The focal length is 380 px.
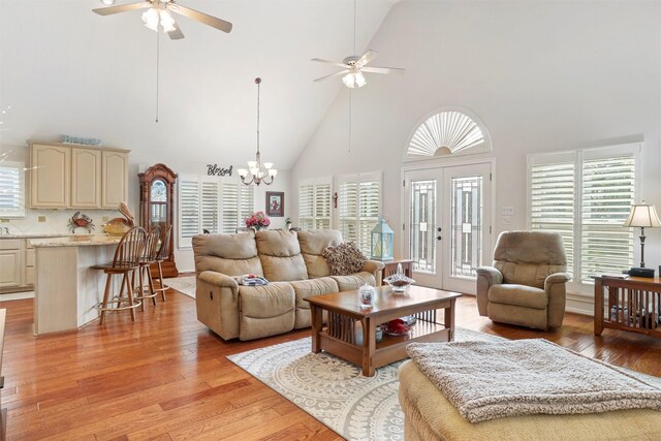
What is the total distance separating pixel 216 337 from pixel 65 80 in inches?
182

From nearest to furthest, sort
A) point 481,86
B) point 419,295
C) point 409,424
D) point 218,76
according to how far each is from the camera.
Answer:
point 409,424
point 419,295
point 481,86
point 218,76

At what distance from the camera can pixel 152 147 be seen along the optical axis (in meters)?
7.40

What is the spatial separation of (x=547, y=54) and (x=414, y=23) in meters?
2.34

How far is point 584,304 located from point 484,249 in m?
1.38

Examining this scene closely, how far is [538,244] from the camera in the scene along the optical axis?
179 inches

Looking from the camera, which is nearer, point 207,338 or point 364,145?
point 207,338

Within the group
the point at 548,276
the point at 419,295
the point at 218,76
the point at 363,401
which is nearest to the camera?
the point at 363,401

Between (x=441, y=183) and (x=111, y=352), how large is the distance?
4935mm

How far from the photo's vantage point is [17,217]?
244 inches

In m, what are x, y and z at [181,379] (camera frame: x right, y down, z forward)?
(-1.12, 1.19, 2.89)

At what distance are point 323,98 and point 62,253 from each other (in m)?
5.57

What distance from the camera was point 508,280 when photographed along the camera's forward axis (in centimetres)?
465

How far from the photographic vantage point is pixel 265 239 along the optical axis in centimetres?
459

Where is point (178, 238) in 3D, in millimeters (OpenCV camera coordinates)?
(-3126, 360, 7898)

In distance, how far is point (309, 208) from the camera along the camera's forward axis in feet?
29.4

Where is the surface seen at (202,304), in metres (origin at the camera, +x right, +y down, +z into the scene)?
(-1.33, 0.87, 4.02)

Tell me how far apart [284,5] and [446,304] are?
5032 mm

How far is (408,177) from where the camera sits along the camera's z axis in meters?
6.64

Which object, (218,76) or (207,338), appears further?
(218,76)

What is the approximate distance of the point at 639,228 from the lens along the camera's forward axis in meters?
4.25

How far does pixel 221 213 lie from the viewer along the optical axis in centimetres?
848

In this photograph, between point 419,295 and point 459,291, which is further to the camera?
point 459,291
